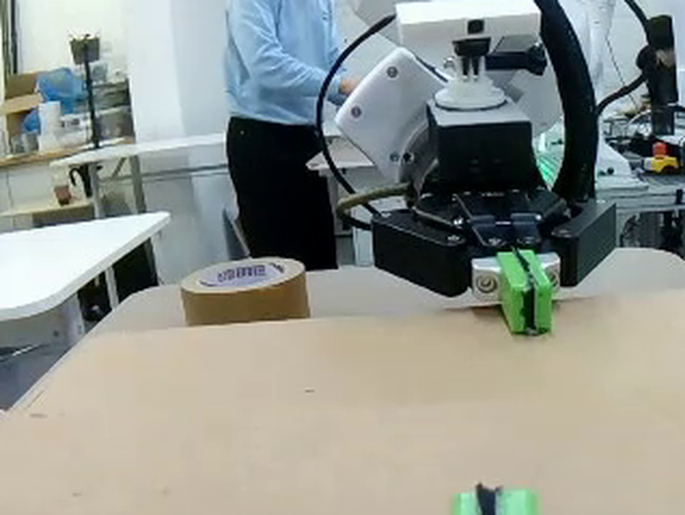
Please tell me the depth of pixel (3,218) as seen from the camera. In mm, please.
4240
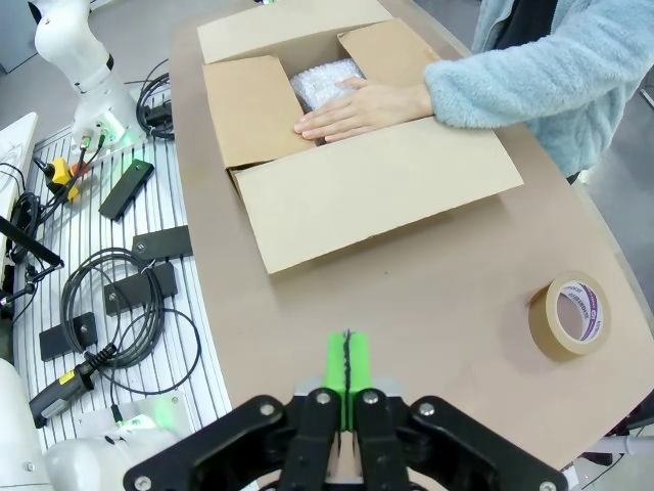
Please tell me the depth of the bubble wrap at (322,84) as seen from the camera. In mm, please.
516
